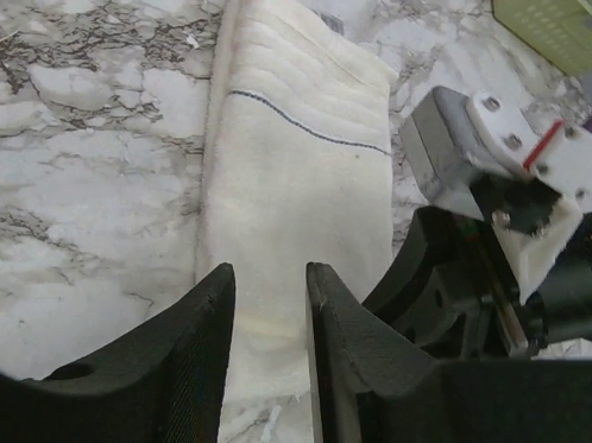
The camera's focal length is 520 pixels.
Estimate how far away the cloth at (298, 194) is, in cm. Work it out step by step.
True size ≈ 25.2 cm
Edge pixels: (283, 393), (312, 13)
Apparent size = √((312 − 283)² + (393 − 13)²) = 381 px
Distance from the camera = focal length × true size / apparent size = 520 × 25.2 / 381 = 34.4 cm
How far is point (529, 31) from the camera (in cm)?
60.2
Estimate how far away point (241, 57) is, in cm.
31.3
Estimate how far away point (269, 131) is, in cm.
31.1
